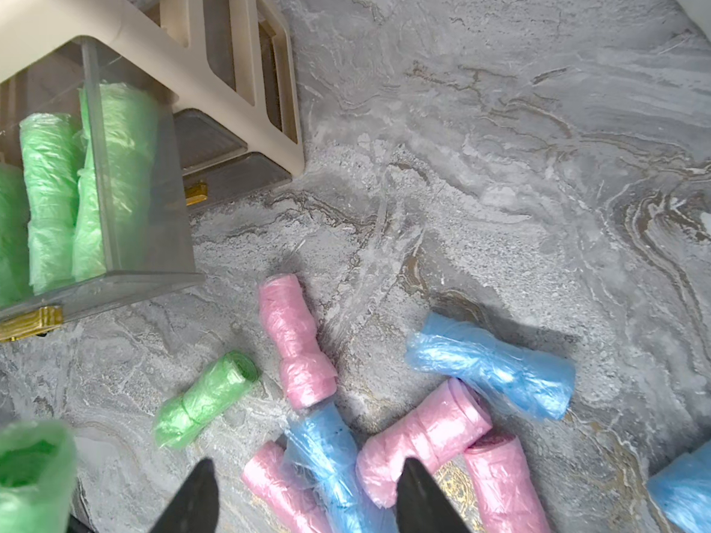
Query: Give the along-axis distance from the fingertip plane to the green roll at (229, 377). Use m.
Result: Estimated 0.208 meters.
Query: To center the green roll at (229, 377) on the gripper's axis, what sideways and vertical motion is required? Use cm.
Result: Move the gripper 7.3 centimeters left and 16.0 centimeters down.
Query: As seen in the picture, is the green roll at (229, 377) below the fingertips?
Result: No.
